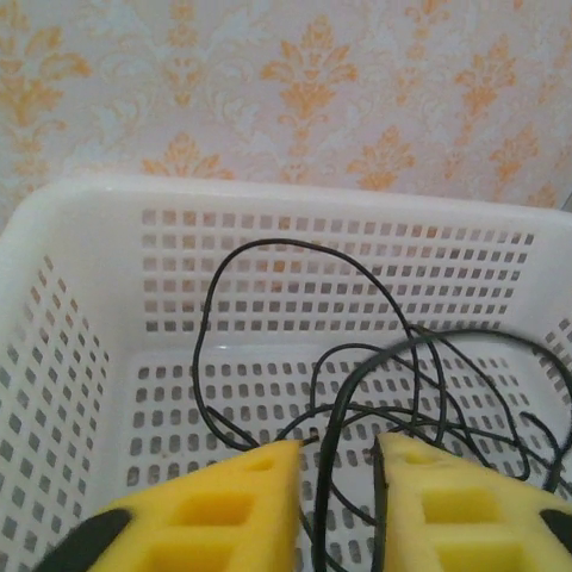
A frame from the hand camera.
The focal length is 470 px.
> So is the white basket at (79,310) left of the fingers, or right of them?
Left.
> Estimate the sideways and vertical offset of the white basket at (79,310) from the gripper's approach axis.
Move the gripper 12.4cm to the left and 3.5cm down.
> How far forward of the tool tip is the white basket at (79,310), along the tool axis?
That'd be 12.4cm.
